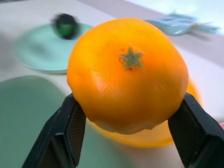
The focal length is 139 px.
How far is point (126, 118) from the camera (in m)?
0.06
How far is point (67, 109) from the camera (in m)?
0.07
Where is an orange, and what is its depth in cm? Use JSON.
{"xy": [127, 75], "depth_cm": 6.1}
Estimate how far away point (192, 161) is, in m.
0.06
